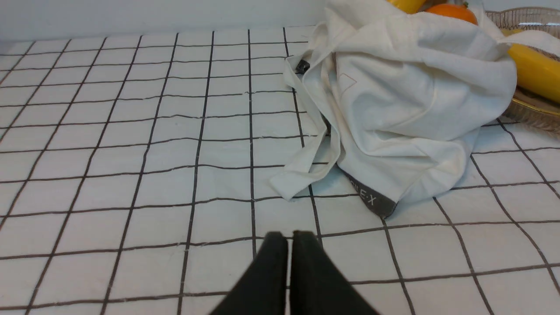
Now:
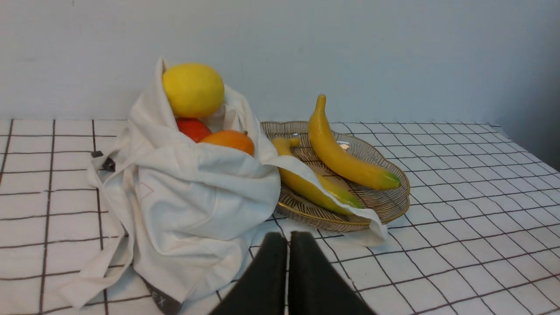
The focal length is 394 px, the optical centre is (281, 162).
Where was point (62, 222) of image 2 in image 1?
[264, 121]
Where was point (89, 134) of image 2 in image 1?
[281, 41]
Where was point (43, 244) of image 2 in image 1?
[248, 139]
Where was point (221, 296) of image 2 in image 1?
[440, 204]
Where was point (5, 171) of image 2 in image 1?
[211, 76]
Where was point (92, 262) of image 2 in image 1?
[295, 157]
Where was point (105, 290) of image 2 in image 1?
[310, 186]
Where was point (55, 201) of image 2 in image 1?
[256, 101]
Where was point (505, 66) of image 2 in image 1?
out of view
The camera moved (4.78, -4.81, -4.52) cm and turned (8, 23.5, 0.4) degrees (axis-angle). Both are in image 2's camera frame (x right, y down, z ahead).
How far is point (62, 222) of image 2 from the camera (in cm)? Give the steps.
In image 1: (264, 121)
Lens distortion: small
Corrected for the turn = (264, 121) rotated by (-8, -23.5, -0.4) degrees = (89, 176)
Disparity in y = 176 - 222 = -46 px
Pixels from centre = 176 - 162 = 14 px
Depth = (focal length * move down - pixels from centre * move ahead) / disparity = (394 * (-4.81) - 14 * (-4.52)) / (-46) = (-1895.14 - (-63.28)) / (-46) = -1831.86 / (-46) = 39.8 cm
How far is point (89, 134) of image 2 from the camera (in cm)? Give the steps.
In image 1: (281, 41)
Lens distortion: small
Corrected for the turn = (281, 41) rotated by (-8, -23.5, -0.4) degrees = (112, 92)
Disparity in y = 92 - 134 = -42 px
Pixels from centre = 92 - 162 = -70 px
Depth = (focal length * move down - pixels from centre * move ahead) / disparity = (394 * (-4.81) - (-70) * (-4.52)) / (-42) = (-1895.14 - 316.4) / (-42) = -2211.54 / (-42) = 52.7 cm
